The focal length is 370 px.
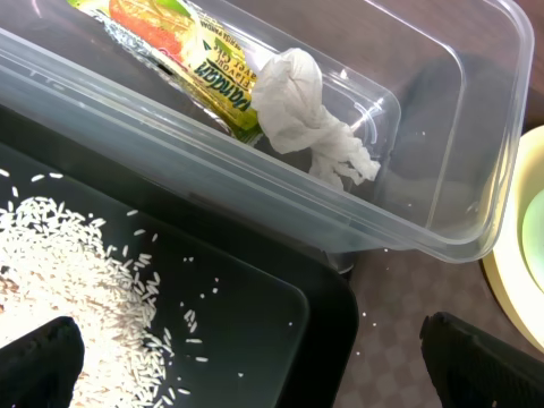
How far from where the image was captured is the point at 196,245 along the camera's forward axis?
8.30 inches

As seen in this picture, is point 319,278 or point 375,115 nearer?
point 319,278

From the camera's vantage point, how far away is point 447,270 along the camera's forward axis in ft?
0.845

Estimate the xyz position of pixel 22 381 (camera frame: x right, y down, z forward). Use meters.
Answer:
(-0.052, 0.037, 0.073)

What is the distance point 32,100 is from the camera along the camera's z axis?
5.80 inches

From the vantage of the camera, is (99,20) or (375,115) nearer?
(99,20)

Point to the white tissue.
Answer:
[309,108]

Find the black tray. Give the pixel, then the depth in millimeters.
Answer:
[258, 329], 211 millimeters

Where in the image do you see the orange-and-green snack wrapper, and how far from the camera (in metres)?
(190, 57), 0.227 metres

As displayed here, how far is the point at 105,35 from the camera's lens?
0.724 ft

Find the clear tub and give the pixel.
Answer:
[474,135]

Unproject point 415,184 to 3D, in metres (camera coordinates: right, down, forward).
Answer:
(0.078, -0.011, 0.205)

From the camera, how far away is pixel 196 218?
7.91 inches

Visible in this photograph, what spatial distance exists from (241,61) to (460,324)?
0.636 ft

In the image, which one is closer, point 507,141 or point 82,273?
point 507,141

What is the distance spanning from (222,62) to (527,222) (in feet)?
0.772

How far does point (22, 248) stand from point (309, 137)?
16.4 centimetres

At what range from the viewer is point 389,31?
21.1 cm

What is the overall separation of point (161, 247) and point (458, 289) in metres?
0.199

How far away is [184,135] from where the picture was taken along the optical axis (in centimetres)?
12.9

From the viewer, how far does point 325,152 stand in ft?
0.733
